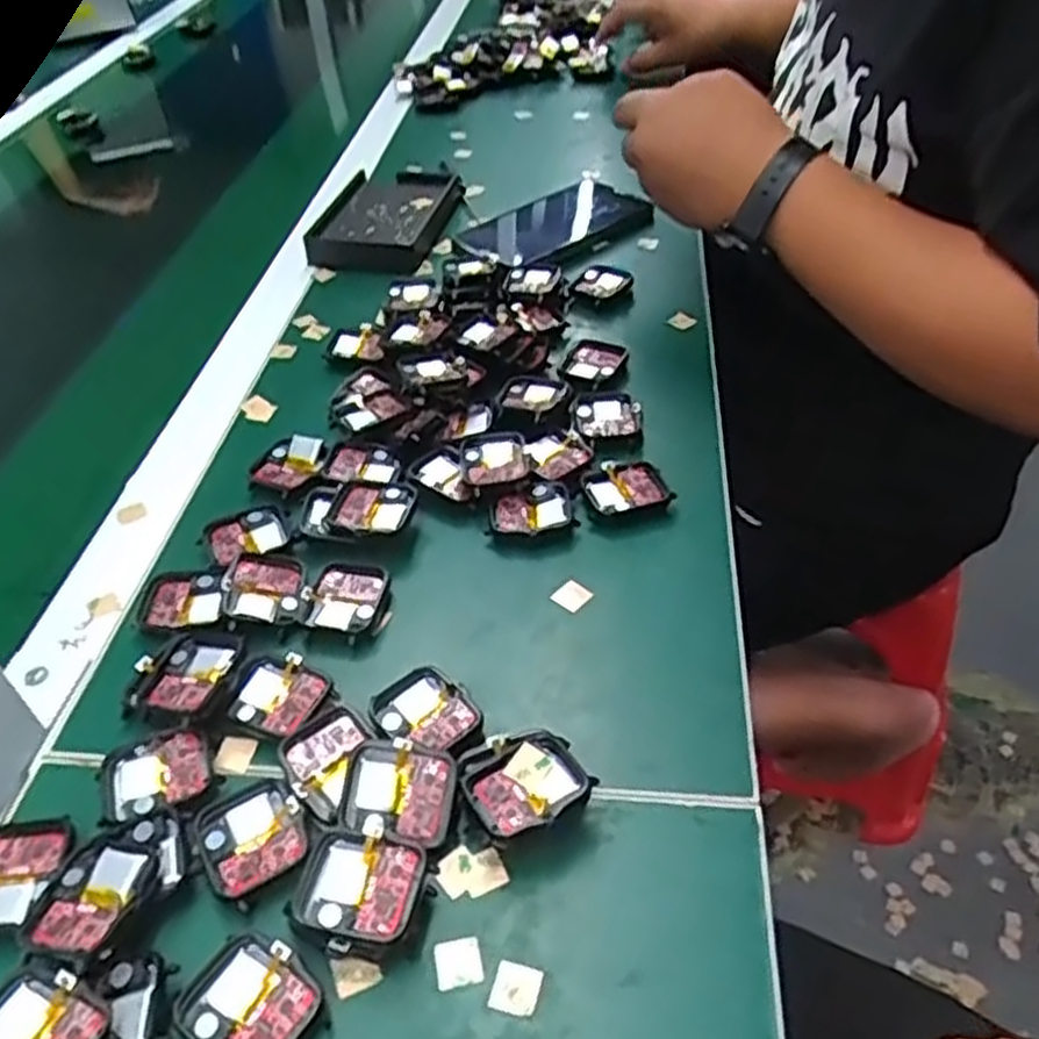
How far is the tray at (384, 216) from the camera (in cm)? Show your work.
Endpoints: (308, 262), (460, 179)
True size ≈ 14.2 cm
Size in pixels = √((460 − 308)² + (262 − 179)²) = 173 px
Focal length ≈ 890 px
Distance from the camera = focal length × true size / size in pixels = 890 × 14.2 / 173 = 73.1 cm
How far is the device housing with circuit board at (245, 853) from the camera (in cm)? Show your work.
Endpoints: (203, 867), (305, 815)
True size ≈ 4.4 cm
Size in pixels = √((305 − 203)² + (867 − 815)²) = 114 px
Distance from the camera = focal length × true size / size in pixels = 890 × 4.4 / 114 = 34.4 cm
